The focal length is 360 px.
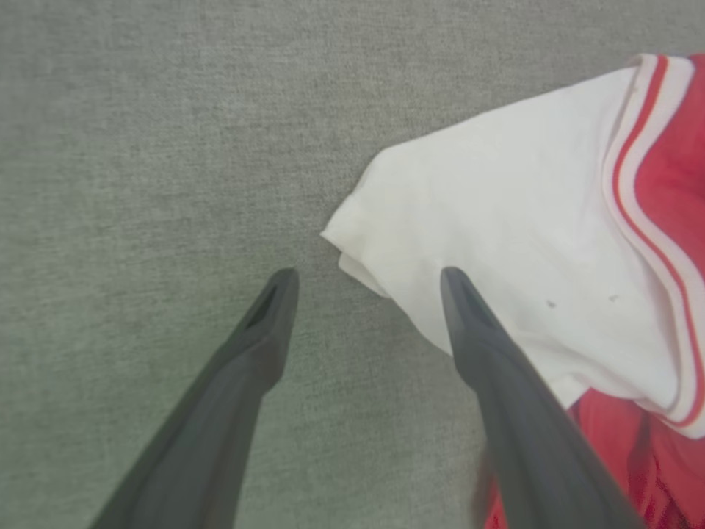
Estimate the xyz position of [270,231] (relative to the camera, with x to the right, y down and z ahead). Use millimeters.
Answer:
(-27, -11, 122)

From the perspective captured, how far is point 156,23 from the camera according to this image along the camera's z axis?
12.0 cm

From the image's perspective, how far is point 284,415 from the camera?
122mm

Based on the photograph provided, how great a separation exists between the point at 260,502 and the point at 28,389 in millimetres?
79

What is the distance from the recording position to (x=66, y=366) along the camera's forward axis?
0.11 meters

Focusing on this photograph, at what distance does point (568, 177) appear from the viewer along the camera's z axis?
0.12 meters

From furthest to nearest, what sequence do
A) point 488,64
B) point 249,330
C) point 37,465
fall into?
point 488,64 → point 37,465 → point 249,330

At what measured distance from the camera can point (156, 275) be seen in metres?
0.12

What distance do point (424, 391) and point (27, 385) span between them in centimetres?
12.5

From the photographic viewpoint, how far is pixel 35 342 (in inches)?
4.36

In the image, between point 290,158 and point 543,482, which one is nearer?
point 543,482

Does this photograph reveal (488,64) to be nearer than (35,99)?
No

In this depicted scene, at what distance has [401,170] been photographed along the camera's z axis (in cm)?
11.9

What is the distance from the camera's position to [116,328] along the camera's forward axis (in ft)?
0.38

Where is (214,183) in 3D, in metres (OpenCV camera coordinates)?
(-0.045, -0.027, 0.120)

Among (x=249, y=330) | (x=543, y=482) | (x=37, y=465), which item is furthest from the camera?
(x=37, y=465)

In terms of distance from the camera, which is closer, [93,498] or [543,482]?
[543,482]

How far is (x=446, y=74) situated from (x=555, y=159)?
54mm

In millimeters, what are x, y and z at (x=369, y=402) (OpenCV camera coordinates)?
(6, 48, 127)

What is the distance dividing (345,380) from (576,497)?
0.274 ft

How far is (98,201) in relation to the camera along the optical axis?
11.4cm

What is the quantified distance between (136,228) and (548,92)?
0.541ft
